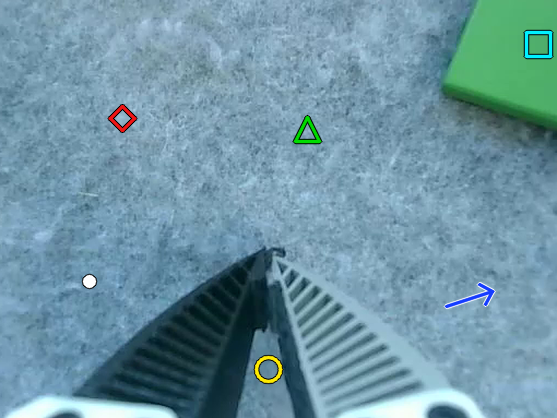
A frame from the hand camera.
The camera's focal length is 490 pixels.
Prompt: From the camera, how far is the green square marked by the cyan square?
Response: 11.8 cm

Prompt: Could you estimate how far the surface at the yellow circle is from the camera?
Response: 13.3 cm

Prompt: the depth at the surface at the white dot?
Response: 14.1 cm

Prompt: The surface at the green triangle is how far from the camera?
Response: 13.4 cm

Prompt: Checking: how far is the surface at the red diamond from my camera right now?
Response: 14.2 cm

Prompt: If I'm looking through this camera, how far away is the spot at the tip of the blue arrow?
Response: 12.5 cm

